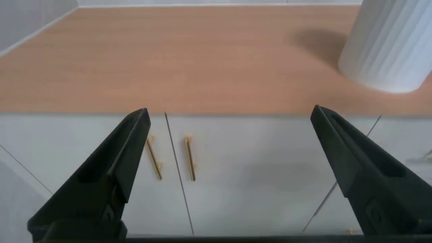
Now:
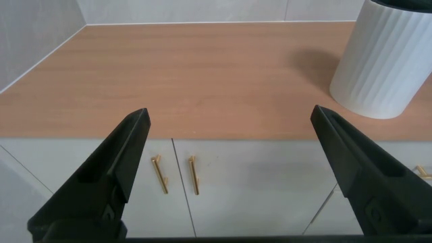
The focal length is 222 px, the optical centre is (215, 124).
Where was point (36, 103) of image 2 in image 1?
[17, 78]
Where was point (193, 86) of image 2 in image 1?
[190, 61]
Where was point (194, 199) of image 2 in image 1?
[190, 188]
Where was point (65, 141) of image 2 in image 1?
[48, 117]
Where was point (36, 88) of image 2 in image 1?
[19, 63]
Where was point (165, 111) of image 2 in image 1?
[159, 85]
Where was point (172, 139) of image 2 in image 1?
[165, 114]
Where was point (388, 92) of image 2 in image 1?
[406, 60]
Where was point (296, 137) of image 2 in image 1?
[303, 111]
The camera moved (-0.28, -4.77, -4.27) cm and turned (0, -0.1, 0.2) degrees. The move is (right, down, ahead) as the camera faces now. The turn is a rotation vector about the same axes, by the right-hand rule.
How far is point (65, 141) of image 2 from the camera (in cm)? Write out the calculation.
Match in image 1: (48, 117)
Lens distortion: small
With the camera's turn undone = (48, 117) rotated by (0, 0.1, -0.2) degrees = (49, 118)
Shift in y = 118 - 141 = -23 px
Pixels from centre = 118 - 124 = -6 px
Depth = (focal length × move down - pixels from centre × move ahead) / shift = (222 × (-4.77) - (-6) × (-4.27)) / (-23) = (-1058.94 - 25.62) / (-23) = -1084.56 / (-23) = 47.2 cm
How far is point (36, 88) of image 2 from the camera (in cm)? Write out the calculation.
Match in image 1: (19, 63)
Lens distortion: small
With the camera's turn undone = (19, 63) rotated by (0, 0.1, -0.2) degrees = (19, 64)
Shift in y = 64 - 88 = -24 px
Pixels from centre = 64 - 124 = -60 px
Depth = (focal length × move down - pixels from centre × move ahead) / shift = (222 × (-4.77) - (-60) × (-4.27)) / (-24) = (-1058.94 - 256.2) / (-24) = -1315.14 / (-24) = 54.8 cm
